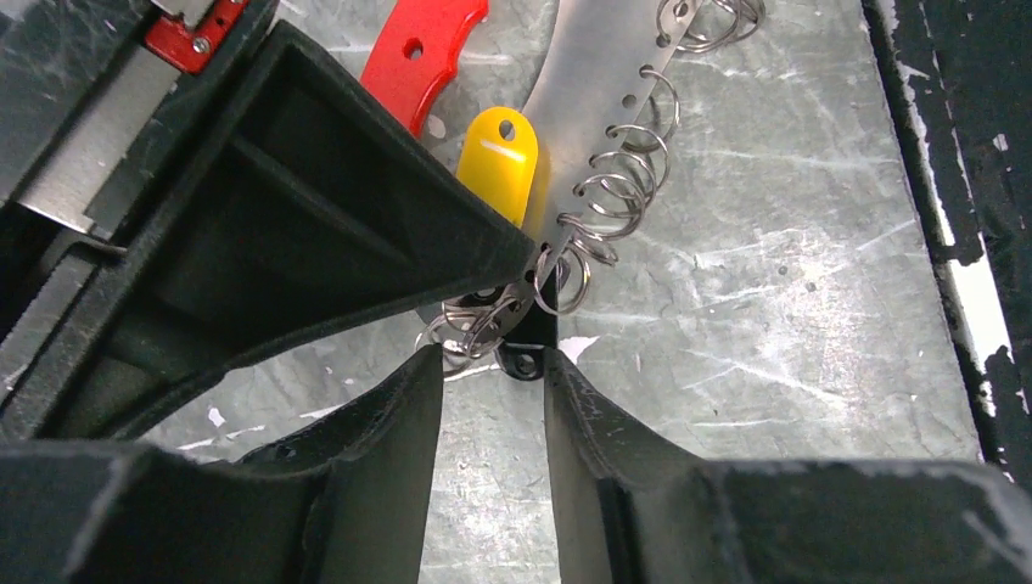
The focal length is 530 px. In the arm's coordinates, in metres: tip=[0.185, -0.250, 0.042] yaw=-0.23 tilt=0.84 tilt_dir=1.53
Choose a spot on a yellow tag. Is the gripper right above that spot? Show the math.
Yellow tag: at (499, 149)
Going straight down, the gripper lands at: (513, 343)
Error right in the image ≈ -0.001 m
Error up in the image ≈ 0.059 m
Image right, in the arm's axes = (cos(yaw), sin(yaw)) = (cos(-0.23), sin(-0.23)) = (0.974, -0.228)
Image up, in the arm's axes = (-sin(yaw), cos(yaw)) = (0.228, 0.974)
Move = error right · image right + error up · image up = -0.001 · (0.974, -0.228) + 0.059 · (0.228, 0.974) = (0.012, 0.058) m
New position = tip + move = (0.185, -0.250) + (0.012, 0.058) = (0.197, -0.192) m
Distance to move = √(0.012² + 0.058²) = 0.059 m
Lined up (within 0.02 m)? 0.059 ≥ 0.02, so no
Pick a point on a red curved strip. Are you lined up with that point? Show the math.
Red curved strip: at (420, 55)
Going straight down, the gripper lands at: (513, 343)
Error right in the image ≈ -0.032 m
Error up in the image ≈ 0.095 m
Image right, in the arm's axes = (cos(yaw), sin(yaw)) = (cos(-0.23), sin(-0.23)) = (0.974, -0.228)
Image up, in the arm's axes = (-sin(yaw), cos(yaw)) = (0.228, 0.974)
Move = error right · image right + error up · image up = -0.032 · (0.974, -0.228) + 0.095 · (0.228, 0.974) = (-0.010, 0.100) m
New position = tip + move = (0.185, -0.250) + (-0.010, 0.100) = (0.175, -0.150) m
Distance to move = √((-0.010)² + 0.100²) = 0.100 m
Lined up (within 0.02 m)? 0.100 ≥ 0.02, so no
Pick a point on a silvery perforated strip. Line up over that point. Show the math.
Silvery perforated strip: at (596, 91)
Going straight down, the gripper lands at: (513, 343)
Error right in the image ≈ 0.026 m
Error up in the image ≈ 0.082 m
Image right, in the arm's axes = (cos(yaw), sin(yaw)) = (cos(-0.23), sin(-0.23)) = (0.974, -0.228)
Image up, in the arm's axes = (-sin(yaw), cos(yaw)) = (0.228, 0.974)
Move = error right · image right + error up · image up = 0.026 · (0.974, -0.228) + 0.082 · (0.228, 0.974) = (0.044, 0.074) m
New position = tip + move = (0.185, -0.250) + (0.044, 0.074) = (0.229, -0.176) m
Distance to move = √(0.044² + 0.074²) = 0.086 m
Lined up to begin with (within 0.02 m)? 0.086 ≥ 0.02, so no
